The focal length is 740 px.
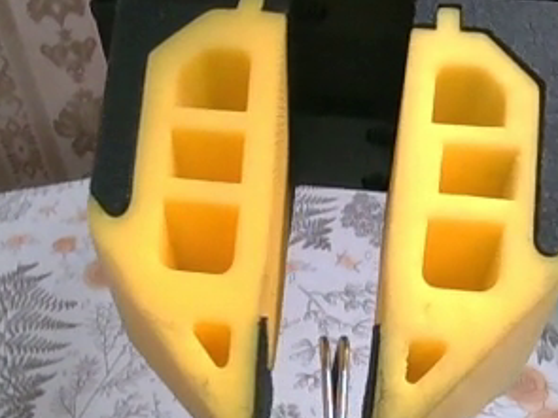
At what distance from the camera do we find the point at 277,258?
109 millimetres

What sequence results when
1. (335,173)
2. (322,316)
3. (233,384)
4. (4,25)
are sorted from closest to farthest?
(233,384)
(335,173)
(322,316)
(4,25)

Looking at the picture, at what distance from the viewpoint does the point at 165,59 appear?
4.38 inches

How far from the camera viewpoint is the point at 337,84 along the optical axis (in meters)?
0.148

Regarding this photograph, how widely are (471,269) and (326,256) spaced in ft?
1.412

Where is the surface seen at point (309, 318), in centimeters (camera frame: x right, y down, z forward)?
(2.0, 7.2, 48.6)

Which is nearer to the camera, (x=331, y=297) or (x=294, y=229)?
(x=331, y=297)

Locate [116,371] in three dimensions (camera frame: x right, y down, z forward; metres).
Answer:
(-0.102, 0.102, 0.471)

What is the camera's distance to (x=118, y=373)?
1.539 ft

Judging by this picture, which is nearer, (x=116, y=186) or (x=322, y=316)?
(x=116, y=186)

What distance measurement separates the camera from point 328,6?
5.24 inches

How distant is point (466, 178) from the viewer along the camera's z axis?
107mm

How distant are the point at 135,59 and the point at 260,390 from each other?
2.05 inches

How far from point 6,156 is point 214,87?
64.0 centimetres

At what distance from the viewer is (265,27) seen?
112mm

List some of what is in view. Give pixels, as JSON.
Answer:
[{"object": "keyring", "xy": [337, 377]}]

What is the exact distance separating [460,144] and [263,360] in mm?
41

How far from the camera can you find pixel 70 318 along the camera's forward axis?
1.693ft
